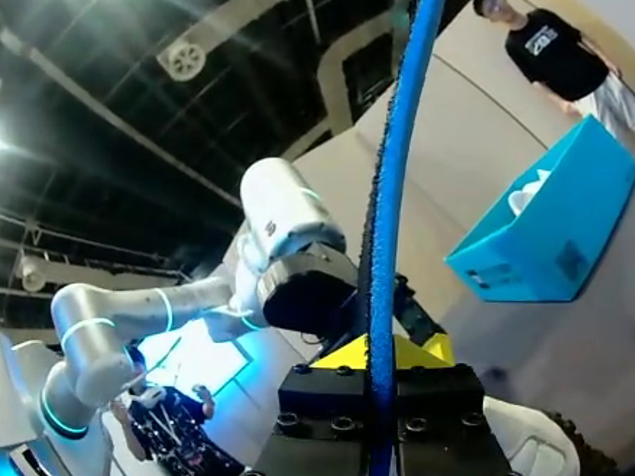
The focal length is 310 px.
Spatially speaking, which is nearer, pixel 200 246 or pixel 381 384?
pixel 381 384

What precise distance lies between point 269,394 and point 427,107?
2.221 metres

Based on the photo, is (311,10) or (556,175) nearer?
(556,175)

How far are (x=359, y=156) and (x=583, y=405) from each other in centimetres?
193.2

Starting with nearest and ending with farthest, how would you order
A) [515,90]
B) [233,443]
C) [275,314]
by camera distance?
[275,314], [515,90], [233,443]

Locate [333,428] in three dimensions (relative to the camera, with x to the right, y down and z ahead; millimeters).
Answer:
(2, 48, 67)

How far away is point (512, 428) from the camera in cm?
11.0

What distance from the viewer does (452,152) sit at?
1771mm

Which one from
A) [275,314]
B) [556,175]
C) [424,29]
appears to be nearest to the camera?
[424,29]

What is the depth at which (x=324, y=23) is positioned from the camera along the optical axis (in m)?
3.575

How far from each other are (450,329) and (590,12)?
2.151 m

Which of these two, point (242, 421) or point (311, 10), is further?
point (311, 10)

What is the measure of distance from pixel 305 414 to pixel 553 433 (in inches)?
5.58

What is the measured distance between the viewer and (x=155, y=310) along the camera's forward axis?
0.552 m

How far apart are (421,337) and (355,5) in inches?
188.44

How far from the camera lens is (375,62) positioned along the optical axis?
15.395 ft

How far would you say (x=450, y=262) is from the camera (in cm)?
62.3

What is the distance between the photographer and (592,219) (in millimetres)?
297

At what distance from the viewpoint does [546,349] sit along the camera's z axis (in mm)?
272

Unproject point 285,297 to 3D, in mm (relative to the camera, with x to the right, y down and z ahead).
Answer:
(-26, 46, 238)

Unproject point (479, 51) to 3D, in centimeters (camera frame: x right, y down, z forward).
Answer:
(103.5, -128.2, 156.3)

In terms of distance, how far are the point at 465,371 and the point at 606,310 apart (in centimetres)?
29.5

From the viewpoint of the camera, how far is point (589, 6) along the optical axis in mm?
892
